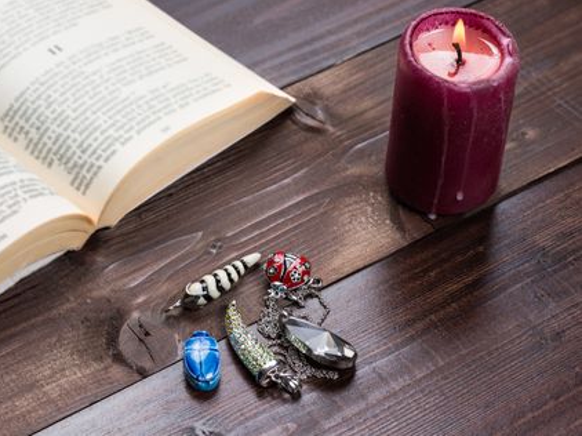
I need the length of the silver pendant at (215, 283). 0.054 m.
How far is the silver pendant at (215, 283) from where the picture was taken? 0.853 m.
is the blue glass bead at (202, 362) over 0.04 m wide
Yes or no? No.
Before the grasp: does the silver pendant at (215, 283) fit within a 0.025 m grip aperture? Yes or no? Yes.
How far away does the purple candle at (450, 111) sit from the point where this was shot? 0.821 m.
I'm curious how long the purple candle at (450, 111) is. 0.102 m.
